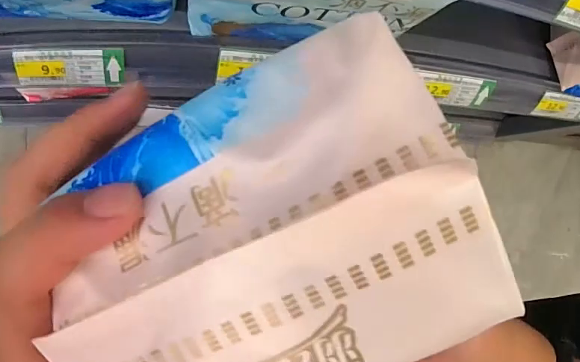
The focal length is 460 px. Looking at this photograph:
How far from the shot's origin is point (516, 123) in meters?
0.68

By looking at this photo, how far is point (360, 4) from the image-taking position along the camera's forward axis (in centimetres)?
25.3

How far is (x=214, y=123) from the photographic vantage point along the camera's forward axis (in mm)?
108

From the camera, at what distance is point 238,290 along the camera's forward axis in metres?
0.09

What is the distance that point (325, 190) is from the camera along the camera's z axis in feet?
0.30

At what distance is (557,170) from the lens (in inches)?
34.73

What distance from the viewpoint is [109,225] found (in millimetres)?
101

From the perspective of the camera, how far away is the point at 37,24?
29.5 cm
